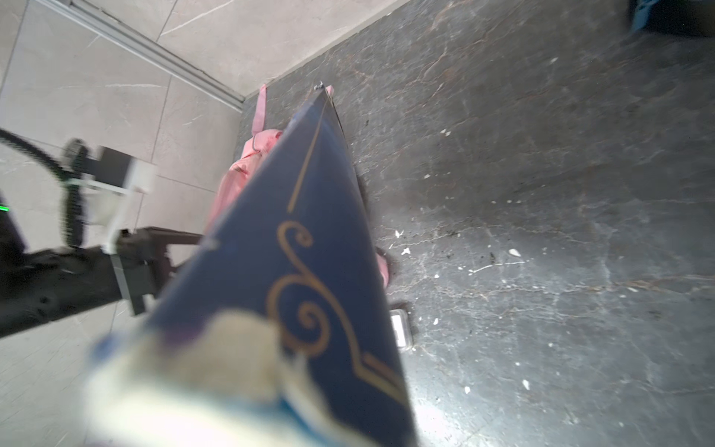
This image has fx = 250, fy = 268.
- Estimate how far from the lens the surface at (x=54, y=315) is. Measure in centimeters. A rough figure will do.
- 22 cm
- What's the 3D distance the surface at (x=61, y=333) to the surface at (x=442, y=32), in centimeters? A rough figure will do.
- 94 cm
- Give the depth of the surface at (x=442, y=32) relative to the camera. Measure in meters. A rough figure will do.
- 0.33 m
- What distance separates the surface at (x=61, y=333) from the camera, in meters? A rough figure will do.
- 0.57 m
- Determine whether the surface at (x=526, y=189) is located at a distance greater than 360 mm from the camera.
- no
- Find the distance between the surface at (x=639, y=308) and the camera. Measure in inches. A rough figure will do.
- 7 in
